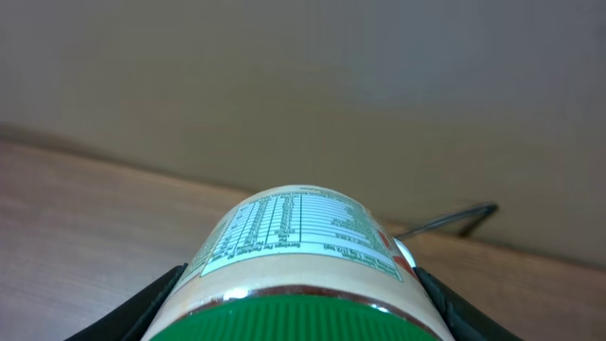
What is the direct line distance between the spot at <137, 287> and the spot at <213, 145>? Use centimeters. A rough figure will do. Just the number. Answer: 16
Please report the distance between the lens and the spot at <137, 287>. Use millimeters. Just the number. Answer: 285
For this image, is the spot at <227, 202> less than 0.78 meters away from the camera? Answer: Yes
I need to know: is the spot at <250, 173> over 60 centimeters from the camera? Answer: No
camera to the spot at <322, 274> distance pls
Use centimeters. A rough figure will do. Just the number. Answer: 6
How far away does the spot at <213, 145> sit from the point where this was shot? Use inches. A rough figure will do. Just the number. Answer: 13
